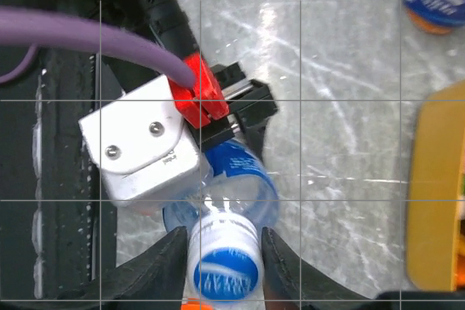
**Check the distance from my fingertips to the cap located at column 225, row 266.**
Approximately 25 millimeters.

